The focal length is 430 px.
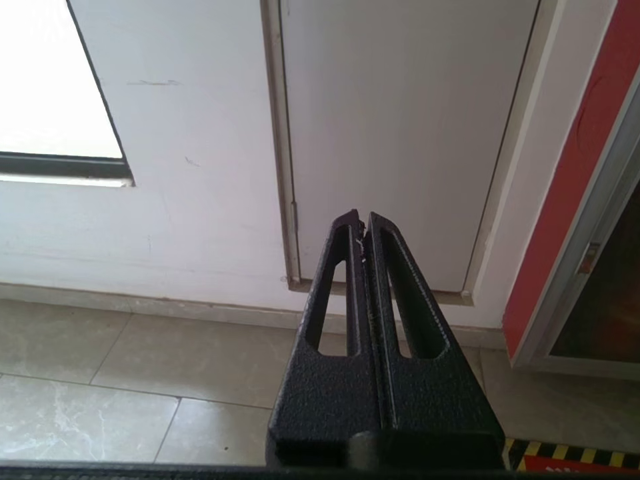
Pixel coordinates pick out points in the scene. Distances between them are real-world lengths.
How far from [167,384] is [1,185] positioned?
2.499 feet

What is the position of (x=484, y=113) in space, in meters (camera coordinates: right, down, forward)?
(0.367, -0.283, 0.966)

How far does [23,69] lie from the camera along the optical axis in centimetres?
111.1

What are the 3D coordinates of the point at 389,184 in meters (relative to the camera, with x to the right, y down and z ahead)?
(0.179, -0.144, 1.114)

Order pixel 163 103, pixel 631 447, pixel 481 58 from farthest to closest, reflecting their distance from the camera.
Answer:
pixel 631 447 > pixel 163 103 > pixel 481 58

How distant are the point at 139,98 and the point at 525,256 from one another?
41.16 inches

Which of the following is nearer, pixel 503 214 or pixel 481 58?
pixel 481 58

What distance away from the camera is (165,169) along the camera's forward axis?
114.6cm

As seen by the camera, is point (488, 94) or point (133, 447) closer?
point (488, 94)

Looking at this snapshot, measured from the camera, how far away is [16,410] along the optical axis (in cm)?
128.6

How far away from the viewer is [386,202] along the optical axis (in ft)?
3.77

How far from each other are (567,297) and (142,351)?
124.9cm

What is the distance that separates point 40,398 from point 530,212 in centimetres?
149.1

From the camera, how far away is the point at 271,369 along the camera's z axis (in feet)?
4.46

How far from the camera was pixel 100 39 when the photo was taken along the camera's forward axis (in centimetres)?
95.2

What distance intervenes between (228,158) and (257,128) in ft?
0.39

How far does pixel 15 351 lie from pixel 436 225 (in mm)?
1408

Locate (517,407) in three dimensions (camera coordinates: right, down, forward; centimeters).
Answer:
(57.4, 48.4, 124.5)

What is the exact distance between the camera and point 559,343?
1.10m

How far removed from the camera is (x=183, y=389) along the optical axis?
4.325 ft

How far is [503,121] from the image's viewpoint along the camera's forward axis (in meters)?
0.97

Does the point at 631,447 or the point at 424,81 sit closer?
the point at 424,81

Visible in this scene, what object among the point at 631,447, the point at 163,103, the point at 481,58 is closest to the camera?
the point at 481,58
